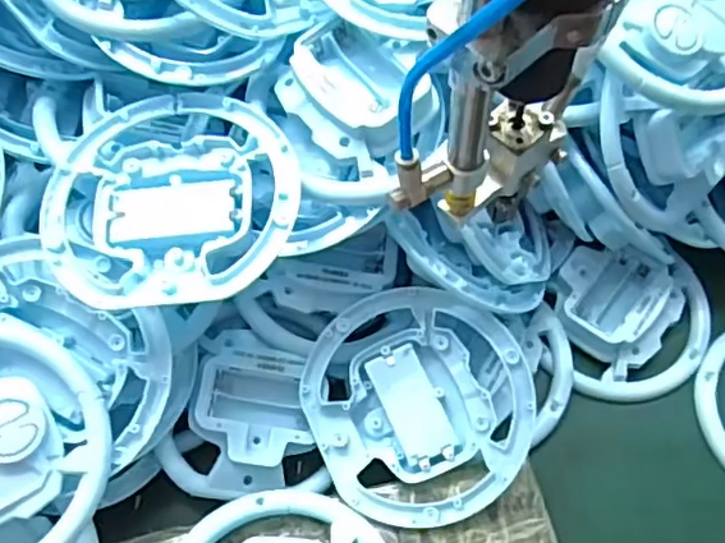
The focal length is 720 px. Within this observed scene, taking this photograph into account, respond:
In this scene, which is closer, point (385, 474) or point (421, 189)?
point (421, 189)

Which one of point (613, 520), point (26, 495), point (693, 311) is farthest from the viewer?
point (693, 311)

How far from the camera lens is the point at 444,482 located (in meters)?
0.326

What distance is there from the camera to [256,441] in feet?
1.079

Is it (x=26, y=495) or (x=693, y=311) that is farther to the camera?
(x=693, y=311)

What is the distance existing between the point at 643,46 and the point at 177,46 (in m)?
0.206

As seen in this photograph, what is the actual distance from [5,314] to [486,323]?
20.9 centimetres

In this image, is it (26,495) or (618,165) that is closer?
(26,495)

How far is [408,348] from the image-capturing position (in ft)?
1.116

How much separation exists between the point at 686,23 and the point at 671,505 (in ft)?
0.731

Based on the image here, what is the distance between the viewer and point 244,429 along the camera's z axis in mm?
326

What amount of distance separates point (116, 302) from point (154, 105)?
3.71 inches

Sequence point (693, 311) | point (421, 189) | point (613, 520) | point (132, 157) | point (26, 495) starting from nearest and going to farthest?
point (421, 189)
point (26, 495)
point (132, 157)
point (613, 520)
point (693, 311)

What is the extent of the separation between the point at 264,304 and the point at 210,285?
0.240ft

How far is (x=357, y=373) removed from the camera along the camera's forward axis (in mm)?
339

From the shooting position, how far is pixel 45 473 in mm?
283

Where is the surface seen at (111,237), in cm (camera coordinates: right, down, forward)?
(-10.4, -1.4, 29.6)

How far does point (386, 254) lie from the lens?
358mm

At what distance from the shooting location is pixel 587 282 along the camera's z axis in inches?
15.11

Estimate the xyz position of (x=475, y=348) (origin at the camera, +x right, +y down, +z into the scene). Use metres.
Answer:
(0.055, 0.038, 0.353)

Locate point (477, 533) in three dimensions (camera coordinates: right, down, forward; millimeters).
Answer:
(51, 116, 317)

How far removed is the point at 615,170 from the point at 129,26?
22.3 cm

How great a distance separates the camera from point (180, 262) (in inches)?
11.70
